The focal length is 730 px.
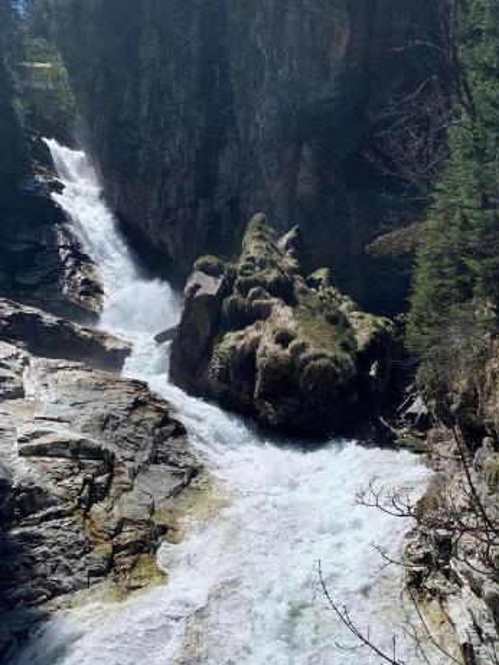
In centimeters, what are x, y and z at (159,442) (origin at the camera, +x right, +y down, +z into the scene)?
(-241, 296, 1925)

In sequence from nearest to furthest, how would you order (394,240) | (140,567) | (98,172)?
(140,567)
(394,240)
(98,172)

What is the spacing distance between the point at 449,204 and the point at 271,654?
42.0ft

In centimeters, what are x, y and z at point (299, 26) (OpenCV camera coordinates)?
(228, -1385, 3536)

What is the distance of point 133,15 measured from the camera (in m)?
39.5

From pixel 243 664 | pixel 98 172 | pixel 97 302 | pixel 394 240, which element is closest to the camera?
pixel 243 664

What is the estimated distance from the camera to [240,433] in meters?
21.5

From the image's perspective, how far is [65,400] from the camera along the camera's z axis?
2016 cm

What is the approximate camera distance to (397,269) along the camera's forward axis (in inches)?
1236

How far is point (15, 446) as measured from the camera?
17517 millimetres

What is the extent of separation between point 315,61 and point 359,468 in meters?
22.7

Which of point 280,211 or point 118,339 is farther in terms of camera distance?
point 280,211

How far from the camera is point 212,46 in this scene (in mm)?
37926

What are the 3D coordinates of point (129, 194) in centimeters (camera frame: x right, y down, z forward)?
(-623, -701, 3870)

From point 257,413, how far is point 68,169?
26263mm

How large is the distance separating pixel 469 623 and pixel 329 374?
10139mm

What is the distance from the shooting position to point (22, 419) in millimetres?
18913

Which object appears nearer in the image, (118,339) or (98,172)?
(118,339)

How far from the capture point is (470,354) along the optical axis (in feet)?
55.8

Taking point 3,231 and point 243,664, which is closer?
point 243,664

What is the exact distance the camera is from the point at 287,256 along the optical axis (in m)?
27.7

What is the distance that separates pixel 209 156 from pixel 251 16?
663 cm

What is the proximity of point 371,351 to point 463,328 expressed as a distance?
5.62 meters
